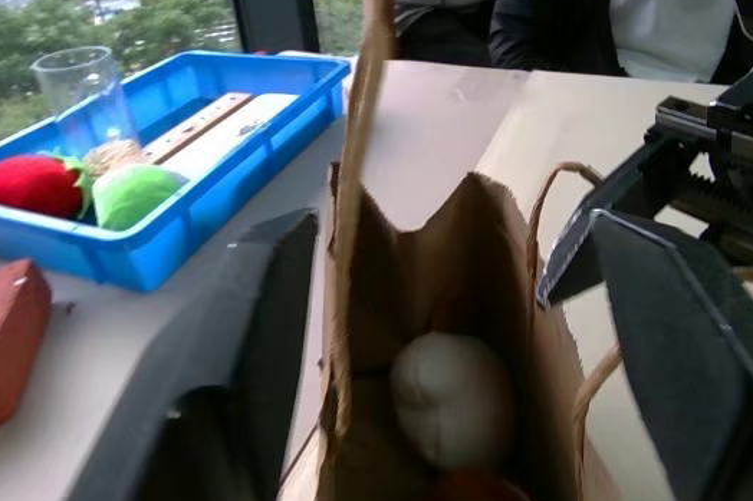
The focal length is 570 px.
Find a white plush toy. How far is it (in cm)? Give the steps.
Position in the image: (451, 398)
Endpoints: (448, 333), (458, 469)
Size in pixels = √((458 - 448)² + (469 - 333)²) = 136 px
Real size ≈ 5.5 cm
Depth = focal length × real size / size in pixels = 570 × 5.5 / 136 = 23.1 cm
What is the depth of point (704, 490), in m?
0.073
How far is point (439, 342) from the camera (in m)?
0.243
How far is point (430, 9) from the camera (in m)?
1.363
